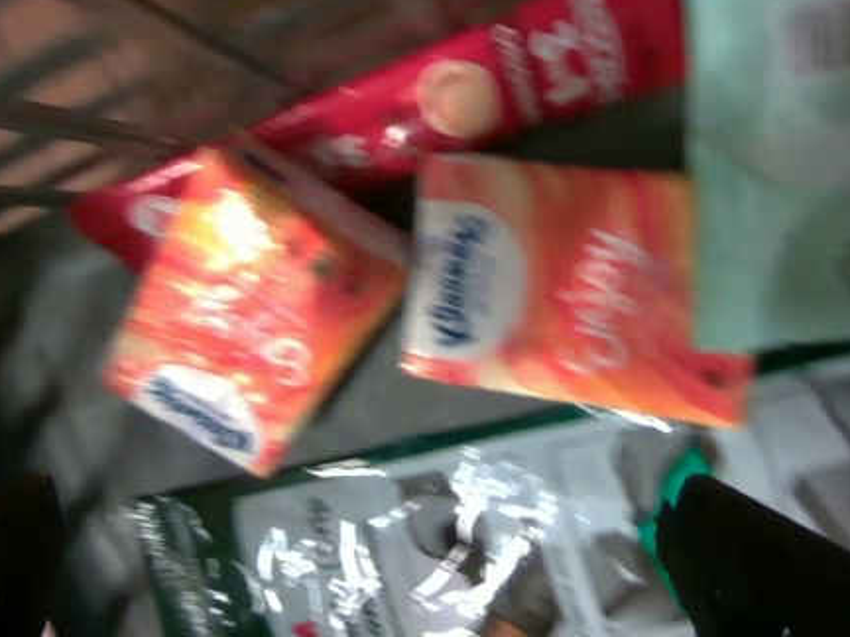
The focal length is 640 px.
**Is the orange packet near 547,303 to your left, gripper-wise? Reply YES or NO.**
NO

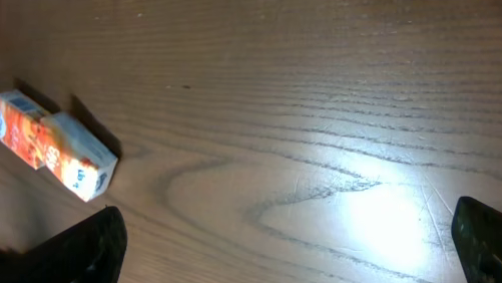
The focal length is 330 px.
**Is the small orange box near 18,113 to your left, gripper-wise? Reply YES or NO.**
YES

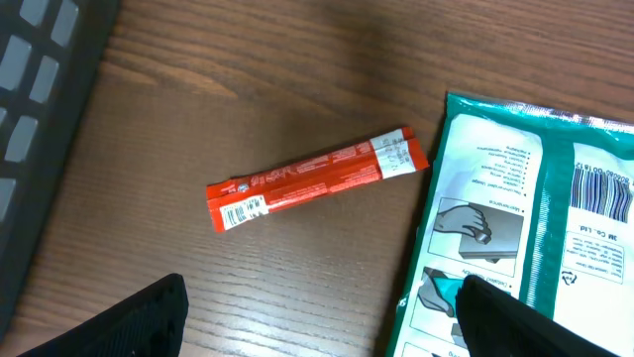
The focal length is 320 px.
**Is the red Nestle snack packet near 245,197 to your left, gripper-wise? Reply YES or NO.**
YES

